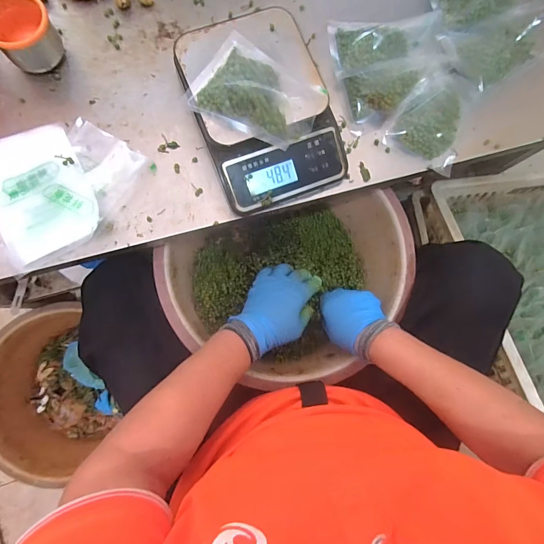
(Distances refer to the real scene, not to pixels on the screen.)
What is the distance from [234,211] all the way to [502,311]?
14.43 inches

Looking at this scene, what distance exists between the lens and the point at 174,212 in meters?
0.416

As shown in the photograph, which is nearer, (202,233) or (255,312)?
(255,312)

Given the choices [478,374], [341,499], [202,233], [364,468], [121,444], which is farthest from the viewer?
[202,233]

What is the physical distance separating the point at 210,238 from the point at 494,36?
500mm

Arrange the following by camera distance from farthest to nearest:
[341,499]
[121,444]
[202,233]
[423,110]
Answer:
[202,233], [423,110], [121,444], [341,499]

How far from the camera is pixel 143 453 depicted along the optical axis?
0.313 meters

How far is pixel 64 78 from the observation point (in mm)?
431

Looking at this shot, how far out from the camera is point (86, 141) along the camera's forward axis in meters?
0.419

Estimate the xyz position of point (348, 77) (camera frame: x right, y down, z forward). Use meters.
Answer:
(0.096, -0.244, 0.436)

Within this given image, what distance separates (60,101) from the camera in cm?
42.9

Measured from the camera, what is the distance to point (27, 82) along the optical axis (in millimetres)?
429

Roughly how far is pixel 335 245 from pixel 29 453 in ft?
2.516

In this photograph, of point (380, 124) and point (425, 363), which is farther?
point (380, 124)

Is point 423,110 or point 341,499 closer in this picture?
point 341,499

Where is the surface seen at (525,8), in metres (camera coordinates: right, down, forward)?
(0.335, -0.348, 0.458)

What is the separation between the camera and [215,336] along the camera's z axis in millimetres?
429

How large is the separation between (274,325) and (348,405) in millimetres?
128

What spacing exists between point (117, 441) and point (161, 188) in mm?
275

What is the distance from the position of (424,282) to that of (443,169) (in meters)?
0.152

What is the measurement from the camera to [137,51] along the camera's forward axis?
17.46 inches

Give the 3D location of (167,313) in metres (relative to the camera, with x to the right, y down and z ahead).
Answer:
(-0.143, 0.056, 0.474)

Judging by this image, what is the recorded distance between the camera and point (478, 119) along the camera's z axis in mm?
461
